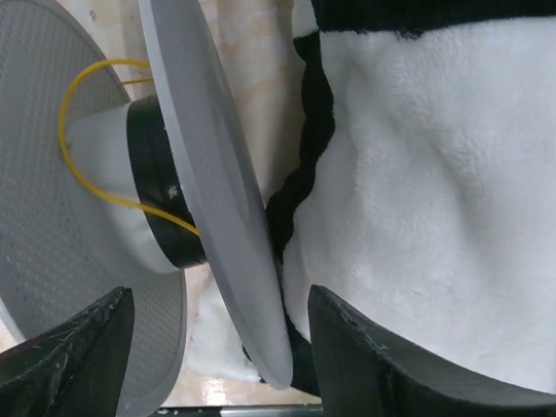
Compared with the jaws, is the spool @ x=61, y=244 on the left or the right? Left
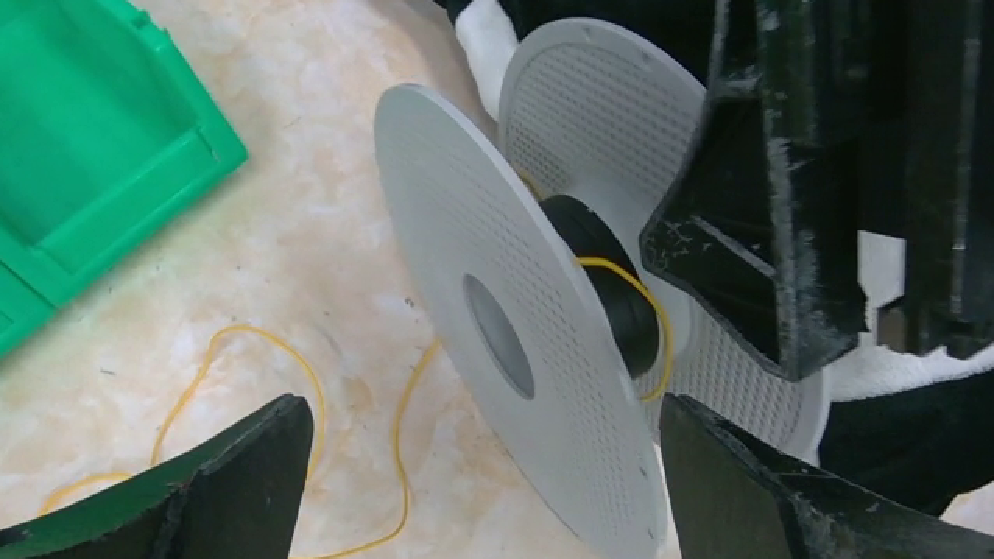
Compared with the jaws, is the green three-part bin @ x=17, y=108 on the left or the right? Left
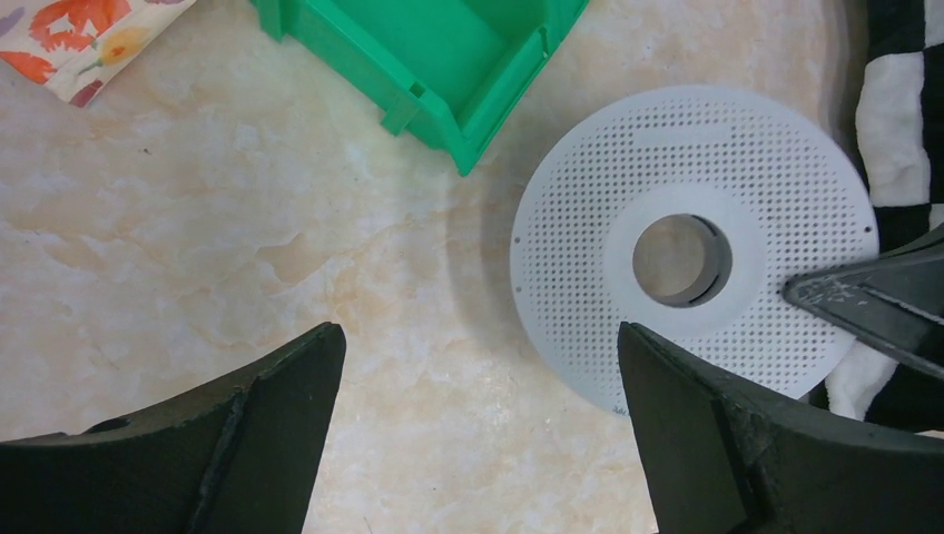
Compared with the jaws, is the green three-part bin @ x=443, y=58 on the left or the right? Left
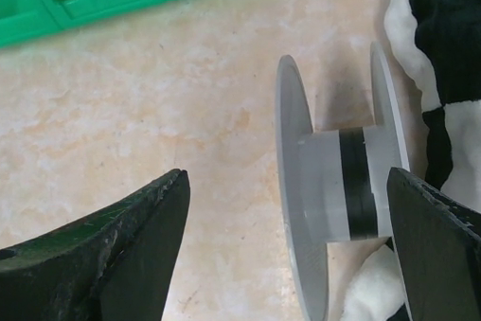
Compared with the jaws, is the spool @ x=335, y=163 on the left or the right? Right
